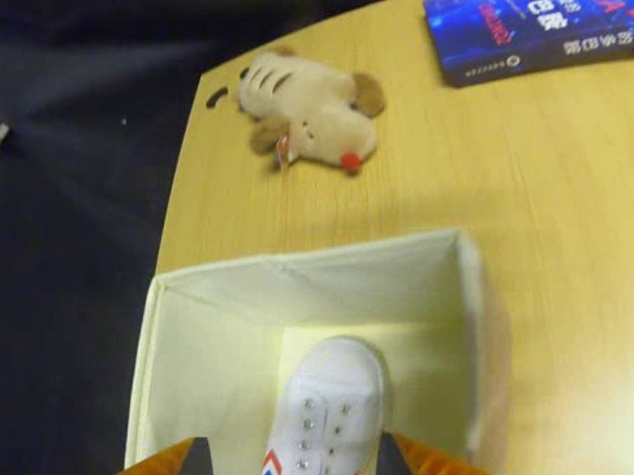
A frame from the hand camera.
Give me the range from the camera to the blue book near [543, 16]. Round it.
Roughly 13 inches.
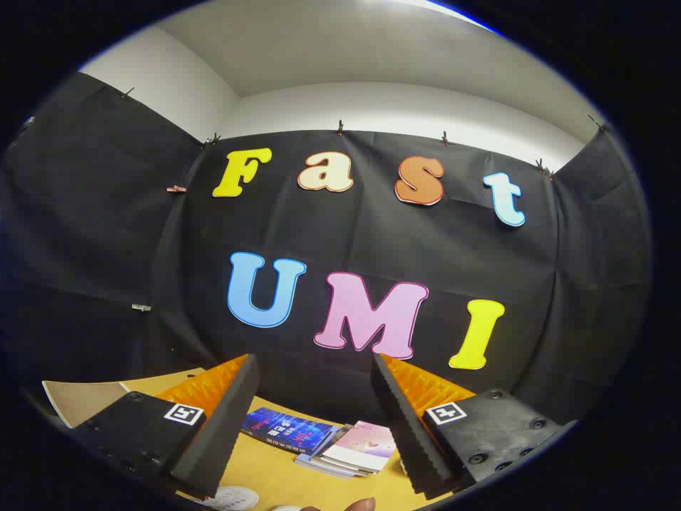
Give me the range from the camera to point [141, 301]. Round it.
Roughly 33 inches.
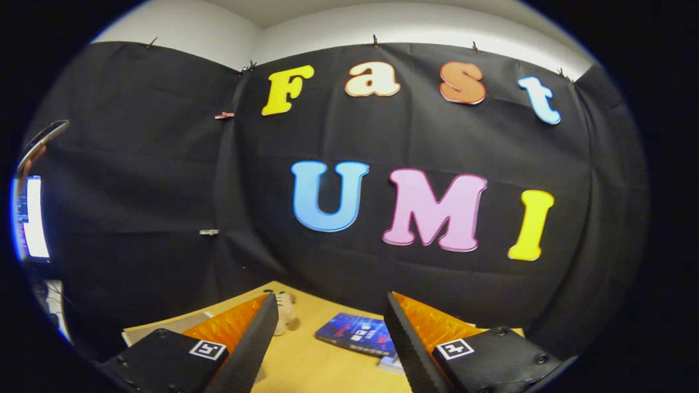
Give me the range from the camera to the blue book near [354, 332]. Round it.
Roughly 21 inches.
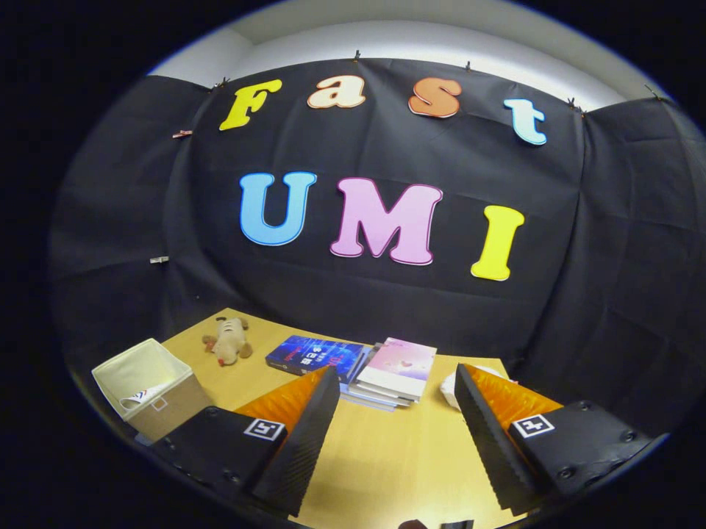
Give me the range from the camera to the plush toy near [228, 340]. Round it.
Roughly 26 inches.
